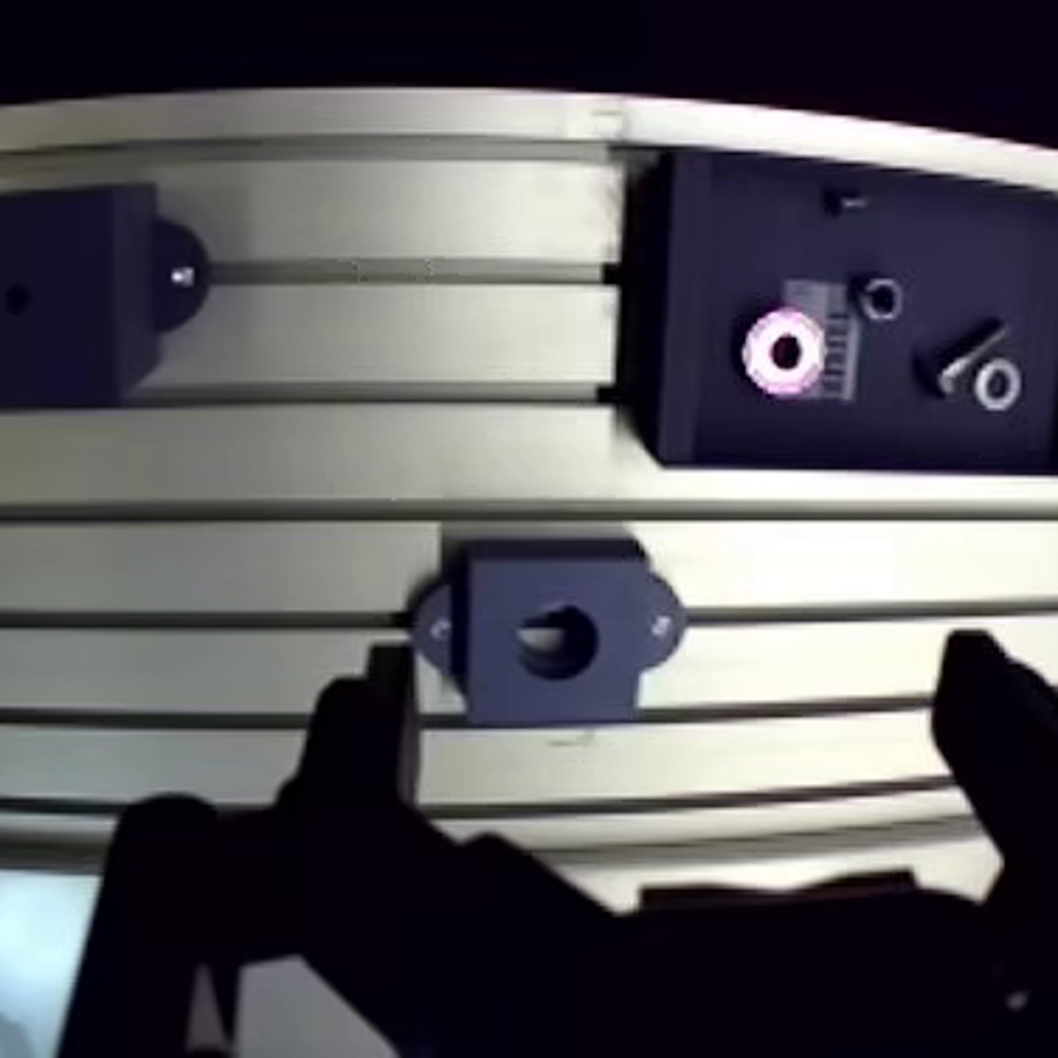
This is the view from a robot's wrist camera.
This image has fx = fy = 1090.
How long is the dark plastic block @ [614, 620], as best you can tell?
Around 117 mm, longest side.
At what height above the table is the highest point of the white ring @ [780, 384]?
It reaches 18 mm.
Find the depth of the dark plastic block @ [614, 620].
Looks like 452 mm.
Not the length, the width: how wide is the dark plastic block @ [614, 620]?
Looks like 80 mm.
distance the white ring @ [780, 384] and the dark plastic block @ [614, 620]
I'd say 121 mm.
